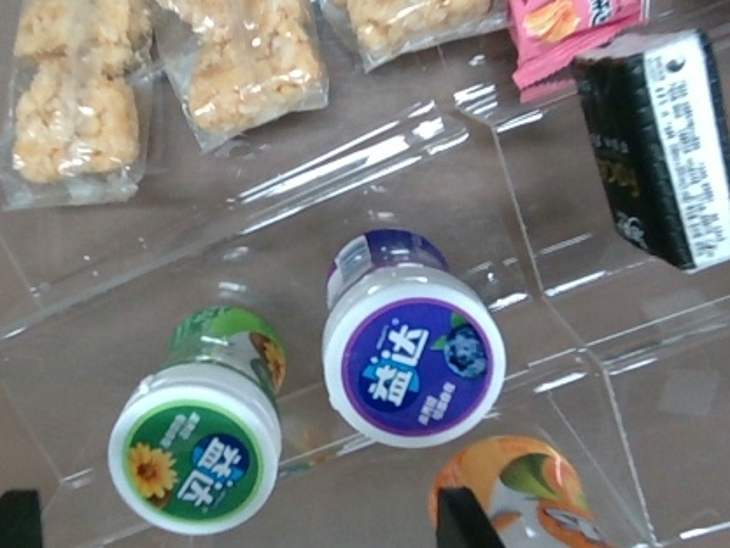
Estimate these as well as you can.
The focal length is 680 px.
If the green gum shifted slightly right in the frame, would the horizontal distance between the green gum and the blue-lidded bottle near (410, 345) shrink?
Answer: yes
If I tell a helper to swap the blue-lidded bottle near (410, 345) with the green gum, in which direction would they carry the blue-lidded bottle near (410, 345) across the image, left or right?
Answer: left
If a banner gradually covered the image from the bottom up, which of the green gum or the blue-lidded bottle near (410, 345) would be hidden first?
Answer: the green gum
